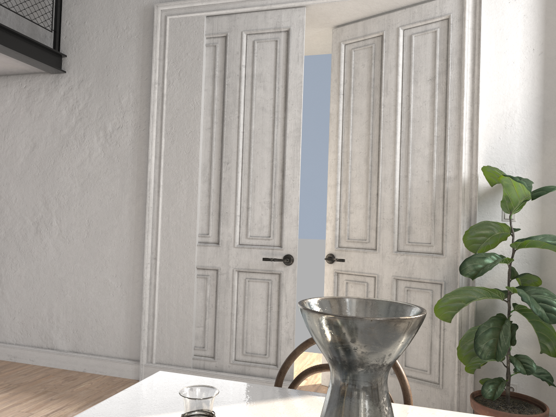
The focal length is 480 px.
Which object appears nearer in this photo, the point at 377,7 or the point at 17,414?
the point at 17,414

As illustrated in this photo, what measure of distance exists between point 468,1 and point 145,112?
2453 mm

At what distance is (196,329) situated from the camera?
12.0ft

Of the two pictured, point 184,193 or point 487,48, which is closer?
point 487,48

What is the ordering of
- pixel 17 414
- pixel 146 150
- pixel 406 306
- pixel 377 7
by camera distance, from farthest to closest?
pixel 146 150 > pixel 377 7 > pixel 17 414 > pixel 406 306

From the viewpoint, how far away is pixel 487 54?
3085mm

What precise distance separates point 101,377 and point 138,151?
1.79 m

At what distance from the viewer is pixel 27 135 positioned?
4.15 m

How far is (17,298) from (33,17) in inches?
95.5

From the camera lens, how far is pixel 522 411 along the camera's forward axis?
253 cm

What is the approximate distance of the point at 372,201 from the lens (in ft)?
11.6

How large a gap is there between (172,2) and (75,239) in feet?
6.72

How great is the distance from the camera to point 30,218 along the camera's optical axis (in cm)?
411

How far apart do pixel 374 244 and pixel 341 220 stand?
13.2 inches

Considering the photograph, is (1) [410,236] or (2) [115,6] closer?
(1) [410,236]

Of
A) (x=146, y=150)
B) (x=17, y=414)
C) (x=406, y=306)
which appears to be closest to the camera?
(x=406, y=306)

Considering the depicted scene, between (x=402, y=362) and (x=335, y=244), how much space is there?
975 millimetres

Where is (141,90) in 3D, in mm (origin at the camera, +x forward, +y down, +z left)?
(3830, -972, 1086)

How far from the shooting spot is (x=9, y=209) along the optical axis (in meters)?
4.18

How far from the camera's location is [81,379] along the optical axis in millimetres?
3692

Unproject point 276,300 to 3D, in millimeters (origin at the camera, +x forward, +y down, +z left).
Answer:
(3485, 636, 14)

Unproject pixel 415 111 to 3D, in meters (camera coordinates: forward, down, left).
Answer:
(3.36, -0.71, -0.96)

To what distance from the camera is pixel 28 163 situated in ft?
13.6
